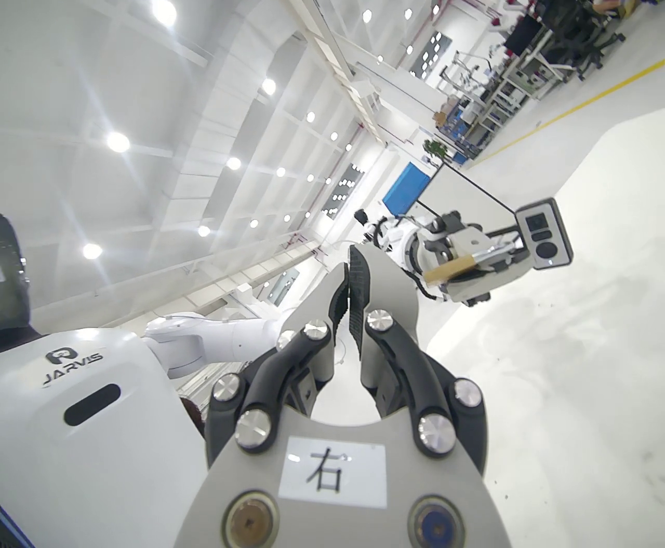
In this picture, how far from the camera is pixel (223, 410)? 0.07 m.
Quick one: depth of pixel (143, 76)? 2.33 m.
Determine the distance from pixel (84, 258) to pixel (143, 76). 2.17 m.
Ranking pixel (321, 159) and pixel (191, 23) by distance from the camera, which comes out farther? Pixel (321, 159).
